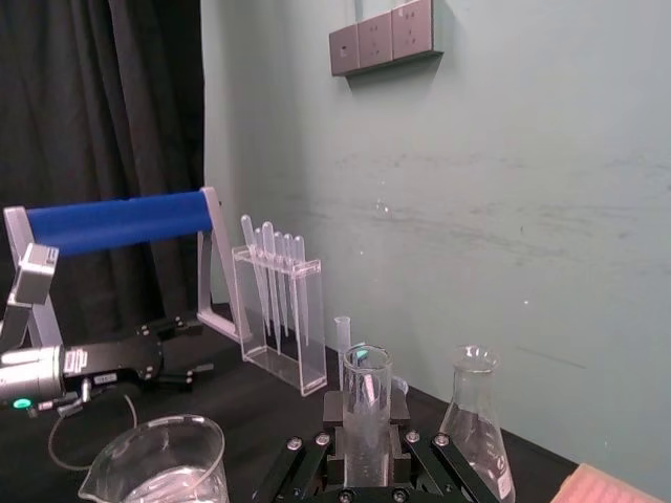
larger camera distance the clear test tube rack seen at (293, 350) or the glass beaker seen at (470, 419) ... the clear test tube rack
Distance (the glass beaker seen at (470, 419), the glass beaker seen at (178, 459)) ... 254 millimeters
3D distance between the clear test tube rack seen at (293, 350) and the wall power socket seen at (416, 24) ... 607 millimeters
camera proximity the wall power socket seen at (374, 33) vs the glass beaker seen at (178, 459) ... the glass beaker
